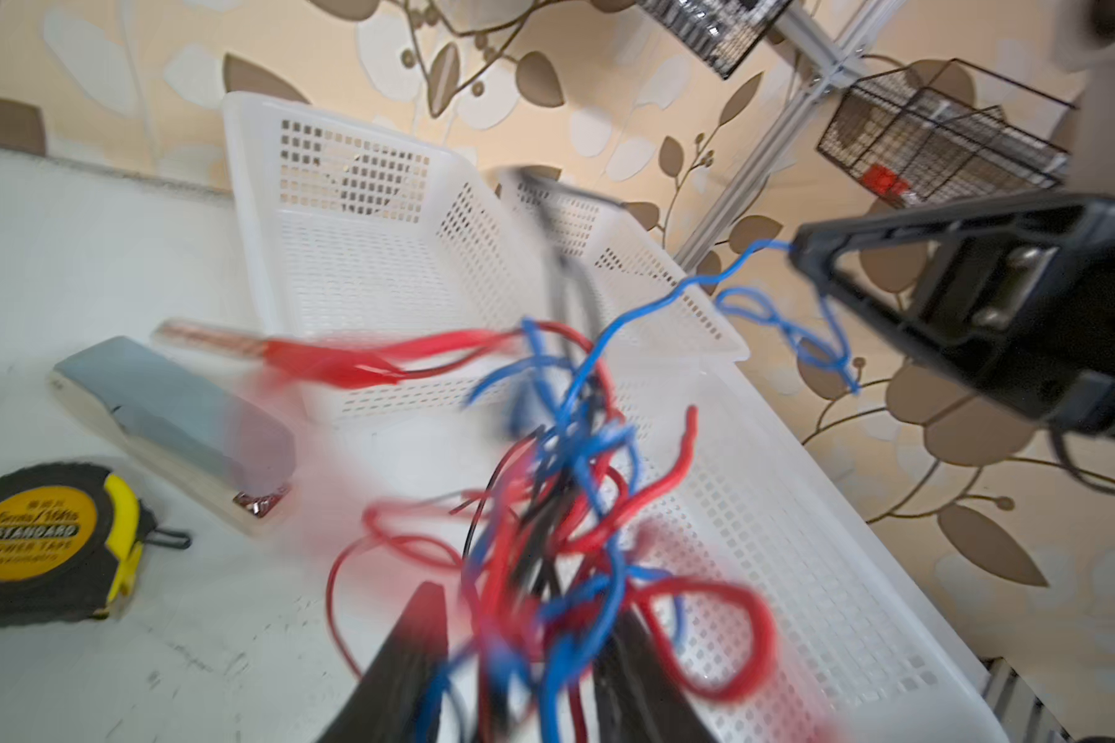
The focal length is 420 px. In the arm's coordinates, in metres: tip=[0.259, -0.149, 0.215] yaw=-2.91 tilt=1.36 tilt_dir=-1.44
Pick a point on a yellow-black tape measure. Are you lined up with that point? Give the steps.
Yellow-black tape measure: pixel (34, 550)
Going straight down, the gripper lands: below the image
Offset right in the image ≈ -0.166 m
Offset up in the image ≈ 0.059 m
Image right, in the arm's axes = (cos(yaw), sin(yaw)) = (cos(-2.91), sin(-2.91)) = (-0.973, -0.230)
Image up, in the arm's axes = (-sin(yaw), cos(yaw)) = (0.230, -0.973)
Move = offset right * image right + offset up * image up = -0.166 * (-0.973, -0.230) + 0.059 * (0.230, -0.973) = (0.175, -0.019) m
New position = tip + move = (0.259, -0.149) + (0.175, -0.019) = (0.434, -0.168) m
Length of the move = sqrt(0.175^2 + (-0.019)^2) = 0.176 m
Lined up (within 0.02 m)? 0.176 >= 0.02, so no
